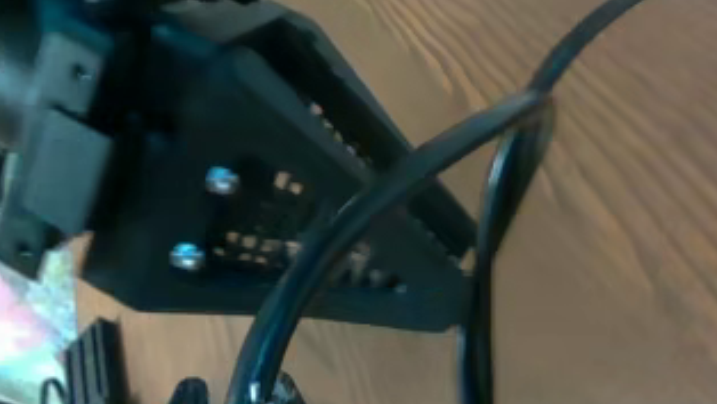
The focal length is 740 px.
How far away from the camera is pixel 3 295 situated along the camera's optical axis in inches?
43.54

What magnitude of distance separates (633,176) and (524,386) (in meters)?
0.133

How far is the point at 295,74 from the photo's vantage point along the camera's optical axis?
0.667 ft

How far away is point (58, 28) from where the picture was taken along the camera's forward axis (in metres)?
0.138

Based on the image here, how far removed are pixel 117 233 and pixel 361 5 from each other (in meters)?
0.585

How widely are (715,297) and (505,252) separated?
0.118 m

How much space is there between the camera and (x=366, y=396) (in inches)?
19.33

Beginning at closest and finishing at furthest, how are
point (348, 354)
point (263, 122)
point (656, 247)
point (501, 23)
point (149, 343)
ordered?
point (263, 122) < point (656, 247) < point (348, 354) < point (501, 23) < point (149, 343)

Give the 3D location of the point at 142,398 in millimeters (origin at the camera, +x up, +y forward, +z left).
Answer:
(-174, 635, 190)

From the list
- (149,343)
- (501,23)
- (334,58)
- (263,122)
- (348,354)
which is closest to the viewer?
(263,122)

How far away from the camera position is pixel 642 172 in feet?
1.472

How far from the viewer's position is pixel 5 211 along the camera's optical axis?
151 mm

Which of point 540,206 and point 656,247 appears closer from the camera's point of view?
point 656,247

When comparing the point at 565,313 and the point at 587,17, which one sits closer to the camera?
the point at 565,313

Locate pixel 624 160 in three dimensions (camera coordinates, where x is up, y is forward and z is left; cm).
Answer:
(2.4, 45.9, -14.8)

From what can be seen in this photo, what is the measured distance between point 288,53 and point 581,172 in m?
0.311

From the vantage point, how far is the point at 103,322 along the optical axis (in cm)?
71.1

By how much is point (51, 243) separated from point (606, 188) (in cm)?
36.6

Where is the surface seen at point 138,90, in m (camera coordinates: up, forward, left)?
(0.024, 0.155, 0.048)

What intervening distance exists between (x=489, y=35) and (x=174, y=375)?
37.5 centimetres

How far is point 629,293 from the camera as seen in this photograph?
16.52 inches

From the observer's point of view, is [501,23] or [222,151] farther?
[501,23]

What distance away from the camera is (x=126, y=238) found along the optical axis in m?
0.161
